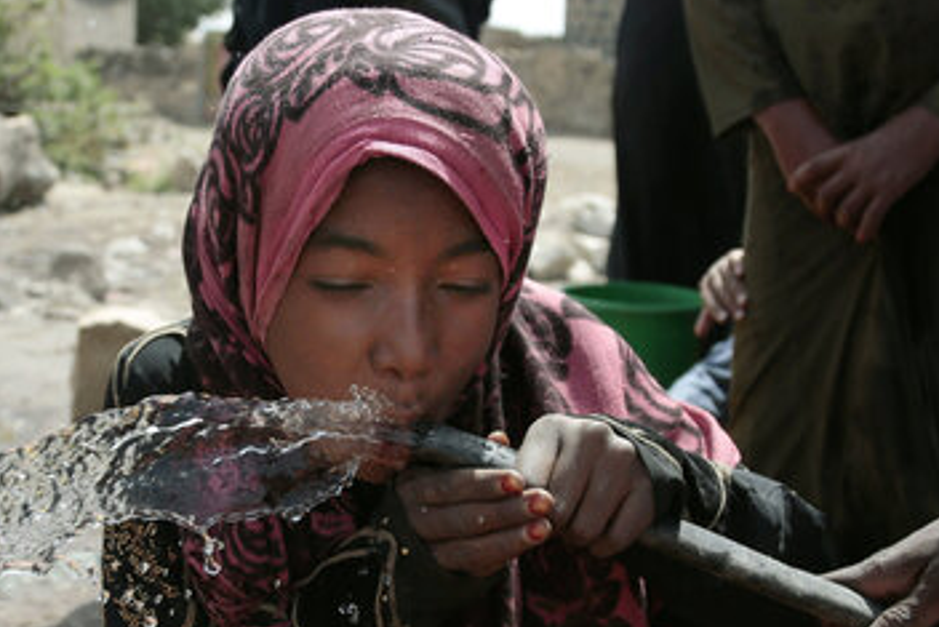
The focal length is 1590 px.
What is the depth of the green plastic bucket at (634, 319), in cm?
329.1
